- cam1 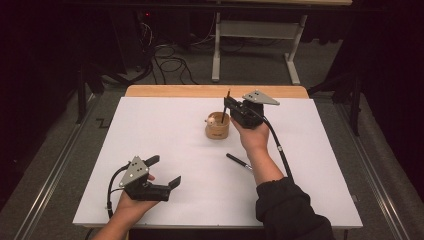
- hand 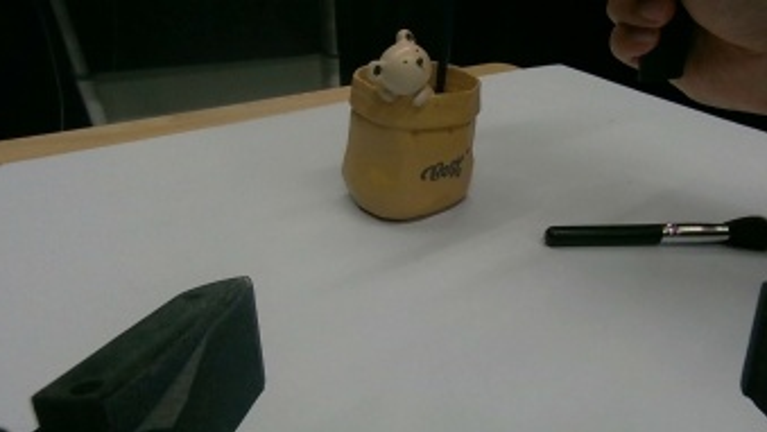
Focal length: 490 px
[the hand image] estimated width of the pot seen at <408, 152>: 7.4 centimetres.
